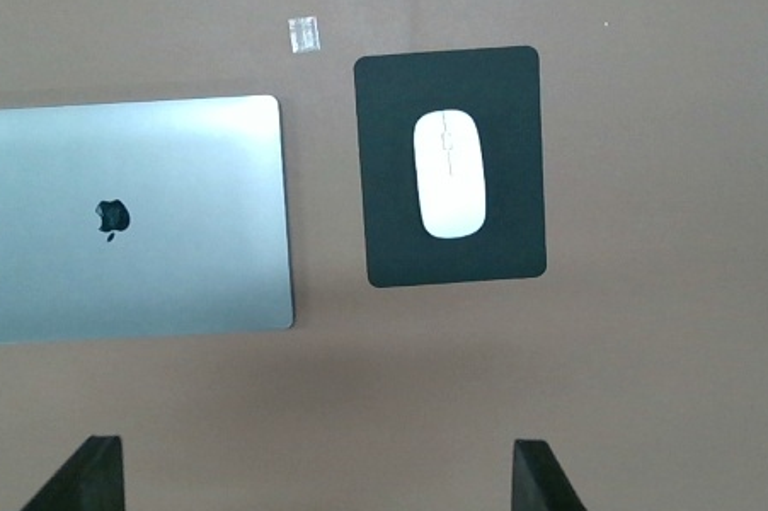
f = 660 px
What's the real length of the white mouse, longest dimension? Answer: 11.2 cm.
Could you tell me whether the white mouse would fit into a gap 2.3 cm wide? Answer: No.
Please report the distance between the lens and the white mouse. Answer: 57.8 cm.
